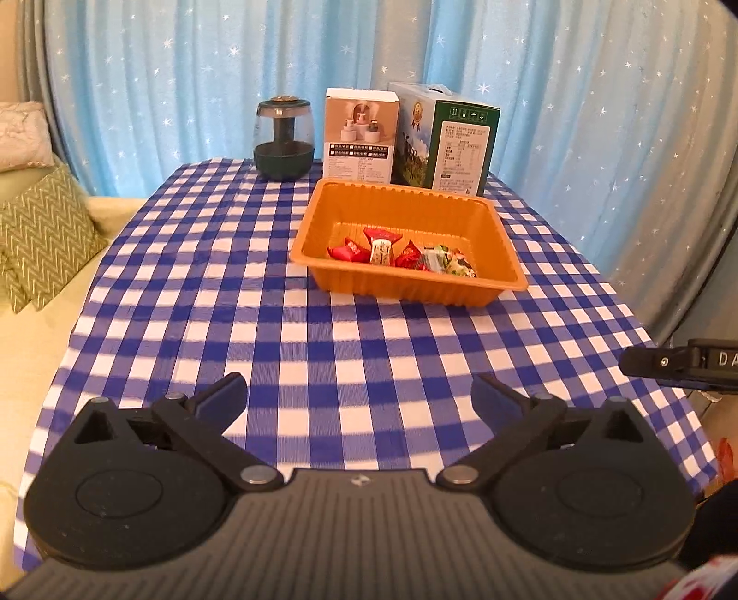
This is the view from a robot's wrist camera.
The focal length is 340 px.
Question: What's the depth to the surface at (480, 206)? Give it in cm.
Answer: 50.1 centimetres

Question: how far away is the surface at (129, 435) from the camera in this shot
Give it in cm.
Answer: 6.4 centimetres

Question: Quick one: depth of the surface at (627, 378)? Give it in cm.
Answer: 33.3 centimetres

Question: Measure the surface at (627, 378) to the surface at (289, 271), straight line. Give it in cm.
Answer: 47.2 centimetres

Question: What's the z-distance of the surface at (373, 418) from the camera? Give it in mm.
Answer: 297 millimetres

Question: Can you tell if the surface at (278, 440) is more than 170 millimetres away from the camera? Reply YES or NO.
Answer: YES

